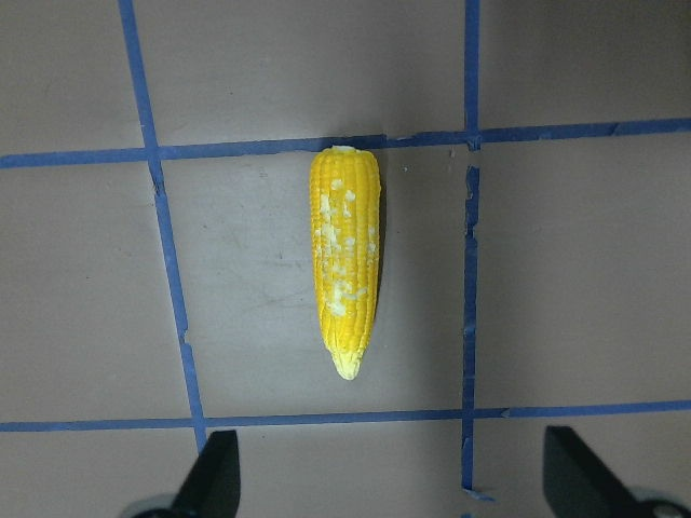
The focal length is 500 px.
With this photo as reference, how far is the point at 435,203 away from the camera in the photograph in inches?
15.18

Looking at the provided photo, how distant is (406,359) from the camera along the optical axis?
43.0cm

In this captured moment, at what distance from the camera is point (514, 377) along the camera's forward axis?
43.2cm

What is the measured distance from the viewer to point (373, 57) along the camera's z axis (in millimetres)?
353

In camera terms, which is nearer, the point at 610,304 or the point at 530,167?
the point at 530,167

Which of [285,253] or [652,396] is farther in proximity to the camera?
[652,396]

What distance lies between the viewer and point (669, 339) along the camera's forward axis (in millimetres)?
416

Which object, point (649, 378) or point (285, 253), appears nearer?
point (285, 253)

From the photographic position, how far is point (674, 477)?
0.461 meters

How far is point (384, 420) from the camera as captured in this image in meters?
0.449

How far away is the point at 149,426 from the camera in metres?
0.458

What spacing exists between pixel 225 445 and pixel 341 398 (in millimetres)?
319

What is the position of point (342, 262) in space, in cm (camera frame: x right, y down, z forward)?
(-0.5, 0.3, 35.3)

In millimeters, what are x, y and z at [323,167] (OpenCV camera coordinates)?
(-18, -61, 337)

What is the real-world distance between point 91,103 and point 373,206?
22.2 cm

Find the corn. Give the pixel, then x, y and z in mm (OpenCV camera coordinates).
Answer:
(346, 271), at (-3, 10, 356)

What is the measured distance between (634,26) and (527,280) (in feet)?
0.640

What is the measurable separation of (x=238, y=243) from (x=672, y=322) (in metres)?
0.362
